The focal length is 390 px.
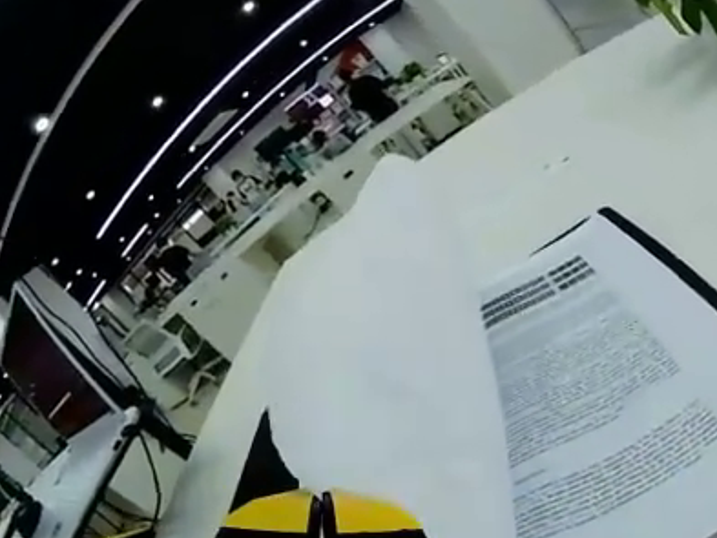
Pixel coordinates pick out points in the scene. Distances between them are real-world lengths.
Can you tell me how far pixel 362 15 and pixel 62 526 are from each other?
731.6 cm

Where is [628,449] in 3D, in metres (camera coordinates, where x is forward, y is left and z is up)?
(0.150, -0.146, -0.086)

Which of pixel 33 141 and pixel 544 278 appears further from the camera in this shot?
pixel 33 141

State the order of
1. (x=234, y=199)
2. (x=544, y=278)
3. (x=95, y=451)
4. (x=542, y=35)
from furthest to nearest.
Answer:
(x=234, y=199)
(x=542, y=35)
(x=95, y=451)
(x=544, y=278)

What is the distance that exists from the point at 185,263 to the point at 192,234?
0.627m

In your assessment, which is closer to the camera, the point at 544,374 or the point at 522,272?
the point at 544,374

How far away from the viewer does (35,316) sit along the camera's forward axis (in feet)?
1.207

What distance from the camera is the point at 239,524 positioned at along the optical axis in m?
0.075

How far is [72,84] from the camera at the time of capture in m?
2.064

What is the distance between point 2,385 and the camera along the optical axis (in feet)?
11.706

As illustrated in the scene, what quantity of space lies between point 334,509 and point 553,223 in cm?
38.6

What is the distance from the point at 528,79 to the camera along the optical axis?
232.7 centimetres

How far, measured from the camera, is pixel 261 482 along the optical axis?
0.355 m

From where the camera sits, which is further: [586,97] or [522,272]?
[586,97]

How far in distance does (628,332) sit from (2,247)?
468.3 cm

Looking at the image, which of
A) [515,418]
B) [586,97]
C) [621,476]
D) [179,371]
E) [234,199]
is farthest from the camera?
[234,199]

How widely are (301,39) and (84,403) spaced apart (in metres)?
6.859

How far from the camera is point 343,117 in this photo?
16.115 feet

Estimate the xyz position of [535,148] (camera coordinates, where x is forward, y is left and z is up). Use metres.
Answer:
(0.574, -0.295, 0.207)

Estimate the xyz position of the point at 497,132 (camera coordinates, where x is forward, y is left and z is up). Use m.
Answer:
(0.785, -0.311, 0.310)

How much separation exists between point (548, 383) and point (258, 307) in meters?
2.598

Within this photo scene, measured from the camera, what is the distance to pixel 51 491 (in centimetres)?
44.7

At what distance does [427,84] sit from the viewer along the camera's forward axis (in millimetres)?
4652
